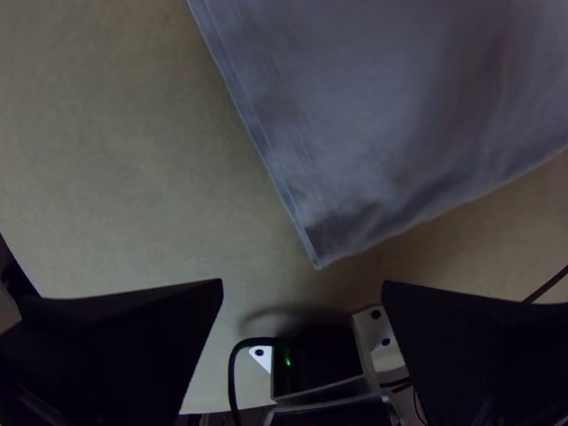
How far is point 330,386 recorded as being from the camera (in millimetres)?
144

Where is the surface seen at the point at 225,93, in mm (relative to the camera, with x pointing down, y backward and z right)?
(-62, -130, -31)

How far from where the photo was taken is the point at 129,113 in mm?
133

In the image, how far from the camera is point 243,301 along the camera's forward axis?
7.20 inches

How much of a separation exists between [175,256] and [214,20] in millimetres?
145

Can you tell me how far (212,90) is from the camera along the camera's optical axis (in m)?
0.13

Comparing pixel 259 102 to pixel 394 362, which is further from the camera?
pixel 394 362

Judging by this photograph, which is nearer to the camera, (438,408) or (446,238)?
(438,408)

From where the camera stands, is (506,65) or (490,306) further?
(506,65)

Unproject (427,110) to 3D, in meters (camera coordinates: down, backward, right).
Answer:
(-0.058, -0.129, 0.079)

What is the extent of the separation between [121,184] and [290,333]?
16.1 centimetres

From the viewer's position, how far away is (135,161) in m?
0.14

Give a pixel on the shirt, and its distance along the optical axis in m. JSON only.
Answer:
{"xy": [383, 118], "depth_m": 0.133}

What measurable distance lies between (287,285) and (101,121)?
0.530 feet

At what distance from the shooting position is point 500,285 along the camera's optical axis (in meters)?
0.18

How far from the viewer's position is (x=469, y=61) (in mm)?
114

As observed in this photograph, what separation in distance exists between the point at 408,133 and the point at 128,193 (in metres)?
0.17

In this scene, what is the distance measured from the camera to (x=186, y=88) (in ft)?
0.42
